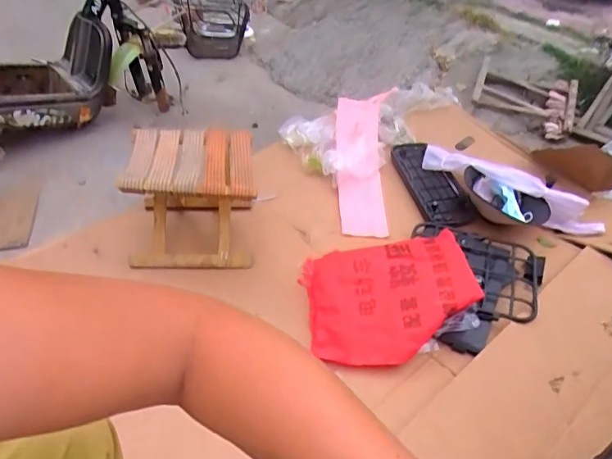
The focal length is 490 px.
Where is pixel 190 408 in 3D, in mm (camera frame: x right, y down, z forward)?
(-73, 113, 308)

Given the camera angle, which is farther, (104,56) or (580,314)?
(104,56)

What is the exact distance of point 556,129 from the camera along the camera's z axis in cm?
180.7

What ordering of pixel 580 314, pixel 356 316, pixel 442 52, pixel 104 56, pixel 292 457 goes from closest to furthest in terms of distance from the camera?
1. pixel 292 457
2. pixel 356 316
3. pixel 580 314
4. pixel 104 56
5. pixel 442 52

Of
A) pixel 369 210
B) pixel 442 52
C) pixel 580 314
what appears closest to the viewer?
pixel 580 314

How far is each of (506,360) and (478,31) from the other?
186.8cm

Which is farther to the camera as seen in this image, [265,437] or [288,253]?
[288,253]

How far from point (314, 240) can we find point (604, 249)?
0.769 metres

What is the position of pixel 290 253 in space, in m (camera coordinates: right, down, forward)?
(-0.040, 0.063, 1.264)

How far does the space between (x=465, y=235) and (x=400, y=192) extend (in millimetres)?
214

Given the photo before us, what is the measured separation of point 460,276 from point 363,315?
0.225 metres

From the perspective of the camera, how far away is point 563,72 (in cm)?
207.1

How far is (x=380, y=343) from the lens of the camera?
99.0 cm

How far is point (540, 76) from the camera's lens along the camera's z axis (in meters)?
2.017

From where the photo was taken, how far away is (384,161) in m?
1.448

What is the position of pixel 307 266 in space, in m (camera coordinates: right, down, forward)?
(0.004, 0.087, 1.135)

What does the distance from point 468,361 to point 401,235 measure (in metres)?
0.370

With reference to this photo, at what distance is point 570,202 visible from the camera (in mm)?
1347

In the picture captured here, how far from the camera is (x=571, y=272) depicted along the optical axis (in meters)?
1.234

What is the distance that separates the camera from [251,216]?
1.305 m

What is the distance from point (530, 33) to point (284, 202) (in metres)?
1.819

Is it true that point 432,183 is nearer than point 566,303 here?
No

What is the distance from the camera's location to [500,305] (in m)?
1.108
